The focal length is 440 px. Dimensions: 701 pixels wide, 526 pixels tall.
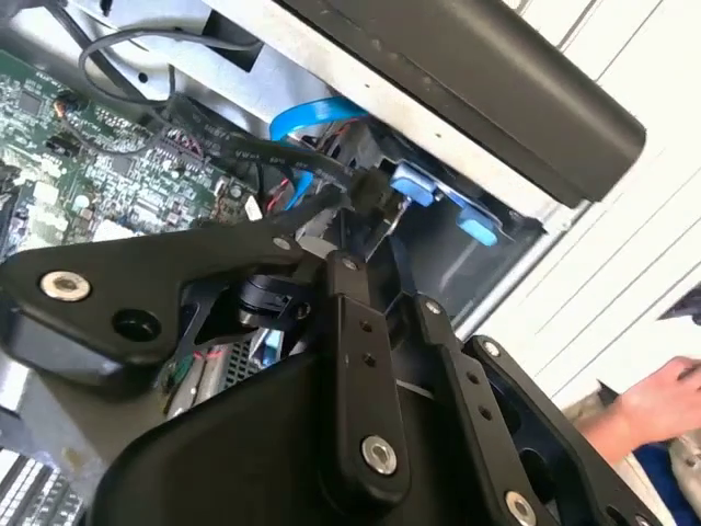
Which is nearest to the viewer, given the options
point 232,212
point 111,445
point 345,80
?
point 111,445

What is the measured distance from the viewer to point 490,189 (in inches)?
6.02

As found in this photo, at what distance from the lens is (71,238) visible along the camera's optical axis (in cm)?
31.0

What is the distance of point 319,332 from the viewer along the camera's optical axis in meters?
0.099

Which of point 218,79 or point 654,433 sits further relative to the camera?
point 654,433

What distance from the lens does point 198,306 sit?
92 millimetres

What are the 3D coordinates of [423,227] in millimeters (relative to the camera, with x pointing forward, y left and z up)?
(257, -44, 20)

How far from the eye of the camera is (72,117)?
27.2 centimetres

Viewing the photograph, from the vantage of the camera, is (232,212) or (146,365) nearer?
(146,365)

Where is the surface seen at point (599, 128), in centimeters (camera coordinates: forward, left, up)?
(14.6, -8.5, 4.5)

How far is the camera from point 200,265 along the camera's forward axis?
0.090 metres

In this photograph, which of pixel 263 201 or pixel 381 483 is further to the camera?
pixel 263 201

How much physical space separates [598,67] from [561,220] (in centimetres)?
19.8

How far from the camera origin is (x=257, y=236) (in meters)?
0.111

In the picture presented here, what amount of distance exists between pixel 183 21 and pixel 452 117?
0.125 meters

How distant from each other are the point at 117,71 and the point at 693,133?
40.5 centimetres

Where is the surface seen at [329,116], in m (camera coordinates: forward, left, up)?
(0.144, 0.007, 0.048)

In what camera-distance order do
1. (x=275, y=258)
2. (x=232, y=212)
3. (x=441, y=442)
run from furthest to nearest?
(x=232, y=212), (x=275, y=258), (x=441, y=442)

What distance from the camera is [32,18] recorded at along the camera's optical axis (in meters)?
0.255

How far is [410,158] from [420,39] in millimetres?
44

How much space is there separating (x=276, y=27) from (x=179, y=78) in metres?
0.178

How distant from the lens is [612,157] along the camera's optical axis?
0.491ft

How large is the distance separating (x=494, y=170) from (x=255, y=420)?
117mm
